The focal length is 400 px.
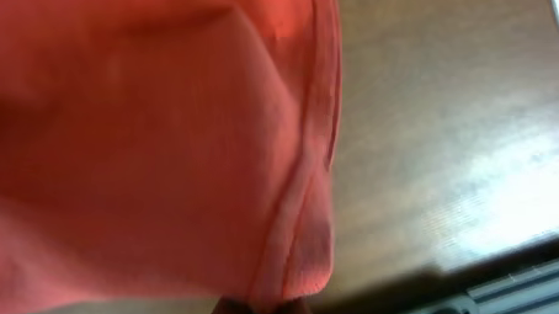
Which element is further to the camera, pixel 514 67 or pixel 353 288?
pixel 353 288

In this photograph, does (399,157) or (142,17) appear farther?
(399,157)

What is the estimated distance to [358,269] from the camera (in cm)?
35.4

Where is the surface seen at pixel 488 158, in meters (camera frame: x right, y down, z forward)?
(0.171, 0.001, 0.335)

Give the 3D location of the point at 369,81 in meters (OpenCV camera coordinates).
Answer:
(0.073, -0.061, 0.325)

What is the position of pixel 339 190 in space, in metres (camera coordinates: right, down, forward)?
(0.050, 0.028, 0.341)

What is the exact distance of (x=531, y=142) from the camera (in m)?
0.333

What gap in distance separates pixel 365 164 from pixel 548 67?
0.163m

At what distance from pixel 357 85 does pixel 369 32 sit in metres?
0.043

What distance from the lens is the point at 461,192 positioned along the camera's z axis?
341 millimetres

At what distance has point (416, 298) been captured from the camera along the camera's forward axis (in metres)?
0.359

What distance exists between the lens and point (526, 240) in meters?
0.348

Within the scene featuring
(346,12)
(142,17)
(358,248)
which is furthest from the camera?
(358,248)

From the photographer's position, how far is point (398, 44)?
0.319 metres

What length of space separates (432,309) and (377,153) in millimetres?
132

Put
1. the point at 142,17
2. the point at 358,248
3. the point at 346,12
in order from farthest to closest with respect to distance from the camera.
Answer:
the point at 358,248, the point at 346,12, the point at 142,17

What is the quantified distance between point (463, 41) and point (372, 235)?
17.5cm

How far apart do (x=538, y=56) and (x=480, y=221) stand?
14.1cm

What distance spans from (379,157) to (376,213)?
0.049 metres

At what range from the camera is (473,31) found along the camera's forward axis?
1.040 ft

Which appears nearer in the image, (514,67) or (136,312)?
(514,67)

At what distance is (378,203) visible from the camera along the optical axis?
0.343 metres

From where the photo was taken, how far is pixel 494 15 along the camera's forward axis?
314 mm
